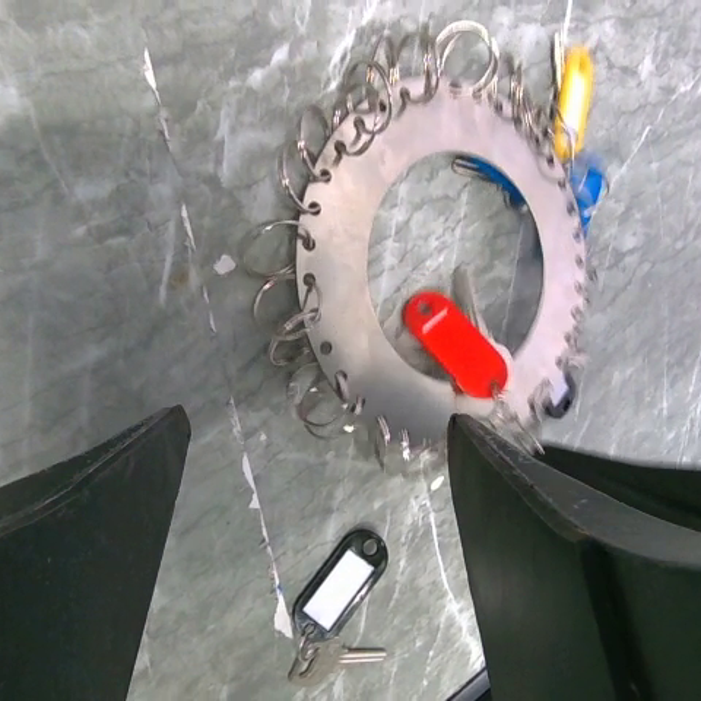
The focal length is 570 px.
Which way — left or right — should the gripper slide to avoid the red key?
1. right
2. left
2

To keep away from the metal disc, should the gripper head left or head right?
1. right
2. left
2

